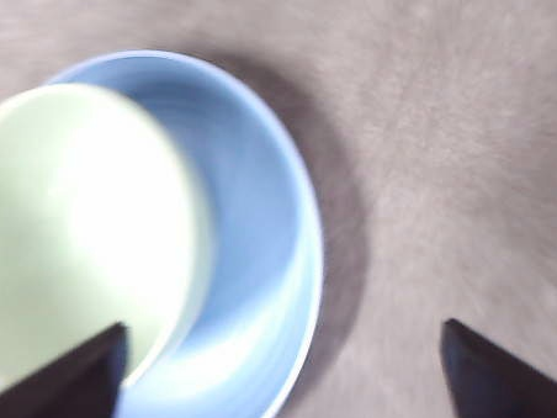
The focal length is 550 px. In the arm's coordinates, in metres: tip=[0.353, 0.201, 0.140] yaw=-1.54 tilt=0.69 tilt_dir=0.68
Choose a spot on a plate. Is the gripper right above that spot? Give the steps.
Plate: pixel (256, 281)
Going straight down, the gripper lands at: (408, 321)
Error right in the picture ≈ -0.062 m
Error up in the picture ≈ 0.016 m
Picture right, in the arm's axes = (cos(yaw), sin(yaw)) = (cos(-1.54), sin(-1.54)) = (0.031, -1.000)
Picture up, in the arm's axes = (-sin(yaw), cos(yaw)) = (1.000, 0.031)
Move = error right × picture right + error up × picture up = -0.062 × (0.031, -1.000) + 0.016 × (1.000, 0.031) = (0.014, 0.062) m
New position = tip + move = (0.353, 0.201) + (0.014, 0.062) = (0.367, 0.263) m
Length of the move = √(0.014² + 0.062²) = 0.064 m
Lined up (within 0.02 m)? 0.064 ≥ 0.02, so no
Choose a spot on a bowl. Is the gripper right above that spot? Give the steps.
Bowl: pixel (59, 226)
Going straight down, the gripper lands at: (408, 321)
Error right in the picture ≈ -0.157 m
Error up in the picture ≈ 0.042 m
Picture right, in the arm's axes = (cos(yaw), sin(yaw)) = (cos(-1.54), sin(-1.54)) = (0.031, -1.000)
Picture up, in the arm's axes = (-sin(yaw), cos(yaw)) = (1.000, 0.031)
Move = error right × picture right + error up × picture up = -0.157 × (0.031, -1.000) + 0.042 × (1.000, 0.031) = (0.037, 0.158) m
New position = tip + move = (0.353, 0.201) + (0.037, 0.158) = (0.390, 0.359) m
Length of the move = √(0.037² + 0.158²) = 0.162 m
Lined up (within 0.02 m)? 0.162 ≥ 0.02, so no
